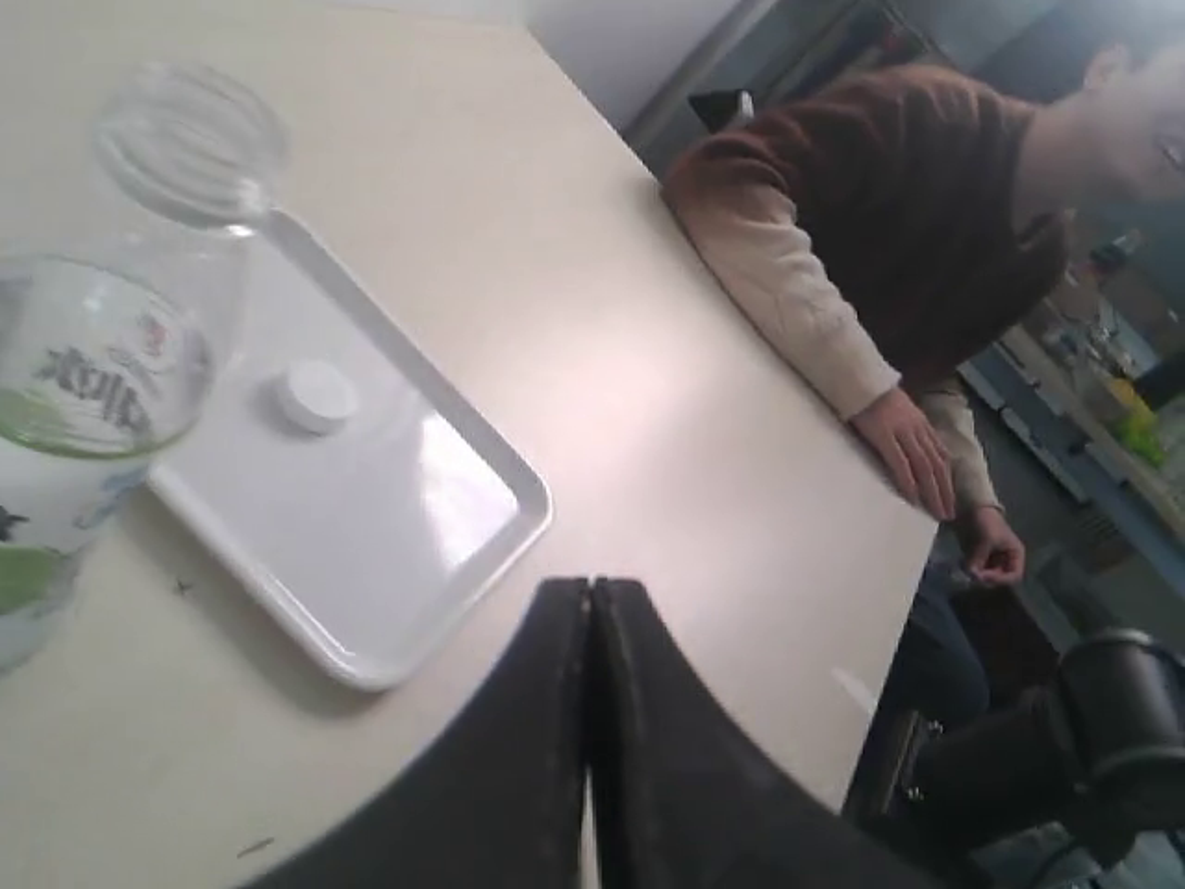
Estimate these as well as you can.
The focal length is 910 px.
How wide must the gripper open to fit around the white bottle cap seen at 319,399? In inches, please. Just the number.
1.5

